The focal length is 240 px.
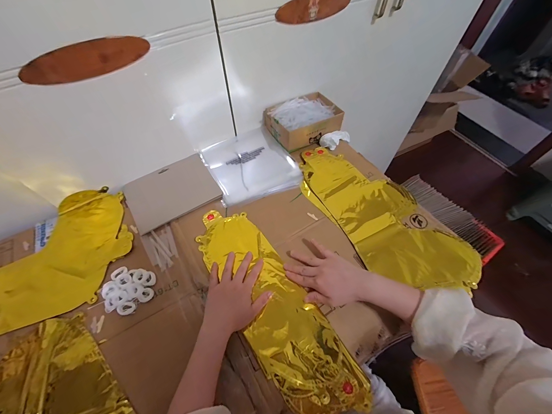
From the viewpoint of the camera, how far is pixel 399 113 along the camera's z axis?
1.249m

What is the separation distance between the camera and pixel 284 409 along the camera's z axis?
36.3 centimetres

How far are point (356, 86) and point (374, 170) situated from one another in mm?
909

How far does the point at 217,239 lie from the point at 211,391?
0.856ft

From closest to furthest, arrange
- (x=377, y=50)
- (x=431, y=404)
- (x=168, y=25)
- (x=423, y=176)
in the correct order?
(x=168, y=25) → (x=431, y=404) → (x=377, y=50) → (x=423, y=176)

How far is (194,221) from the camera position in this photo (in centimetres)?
53.5

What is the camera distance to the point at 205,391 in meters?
0.337

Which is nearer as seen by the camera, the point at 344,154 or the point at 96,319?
the point at 96,319

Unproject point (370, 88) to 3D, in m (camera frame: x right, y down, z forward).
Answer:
(0.503, -0.632, 1.257)

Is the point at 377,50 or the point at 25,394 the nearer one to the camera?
the point at 25,394

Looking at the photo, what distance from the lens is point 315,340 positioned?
0.407m

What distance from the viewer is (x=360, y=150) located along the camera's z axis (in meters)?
1.507

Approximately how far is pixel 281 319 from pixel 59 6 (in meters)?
0.770

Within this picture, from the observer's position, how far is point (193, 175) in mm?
651

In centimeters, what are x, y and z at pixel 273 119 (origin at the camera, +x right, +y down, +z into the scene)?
(-0.7, -23.4, 63.3)

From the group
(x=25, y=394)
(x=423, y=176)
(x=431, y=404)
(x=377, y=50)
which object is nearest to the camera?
(x=25, y=394)

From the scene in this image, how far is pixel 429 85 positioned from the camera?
107.8cm

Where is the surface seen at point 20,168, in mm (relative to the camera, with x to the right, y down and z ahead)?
(-485, -73, 449)

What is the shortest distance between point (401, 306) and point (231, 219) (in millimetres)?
363

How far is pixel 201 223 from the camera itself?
20.96 inches

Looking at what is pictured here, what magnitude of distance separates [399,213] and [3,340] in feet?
2.630

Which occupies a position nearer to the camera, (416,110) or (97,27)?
(97,27)

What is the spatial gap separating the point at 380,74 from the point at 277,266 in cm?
117.6
